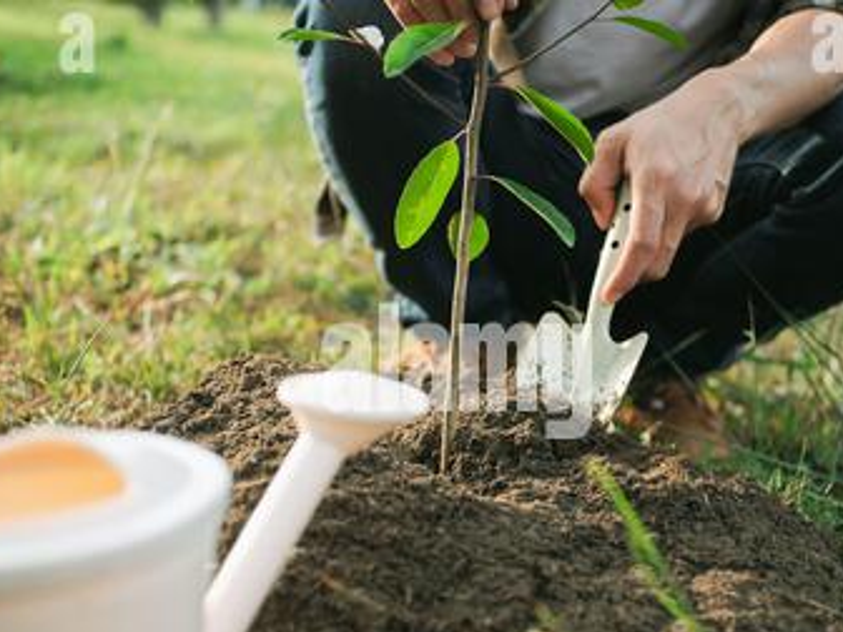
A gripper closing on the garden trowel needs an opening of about 0.1 m.
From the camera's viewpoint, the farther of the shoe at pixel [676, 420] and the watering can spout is the shoe.
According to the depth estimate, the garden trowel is 1.6 m from the camera.
